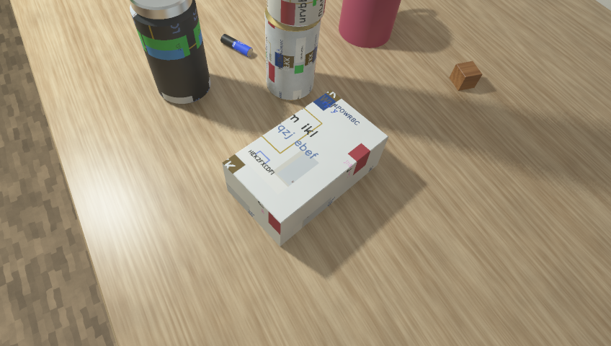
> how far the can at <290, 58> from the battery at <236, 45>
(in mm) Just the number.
139
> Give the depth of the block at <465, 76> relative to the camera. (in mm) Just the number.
552
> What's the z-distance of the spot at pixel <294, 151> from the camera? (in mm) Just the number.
424
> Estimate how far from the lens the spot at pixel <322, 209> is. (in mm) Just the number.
451
